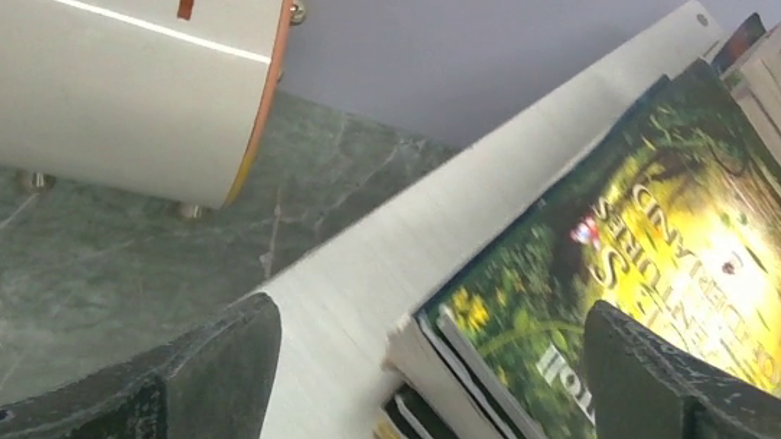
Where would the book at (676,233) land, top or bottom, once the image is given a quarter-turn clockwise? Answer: Bottom
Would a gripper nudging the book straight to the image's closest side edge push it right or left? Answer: Right
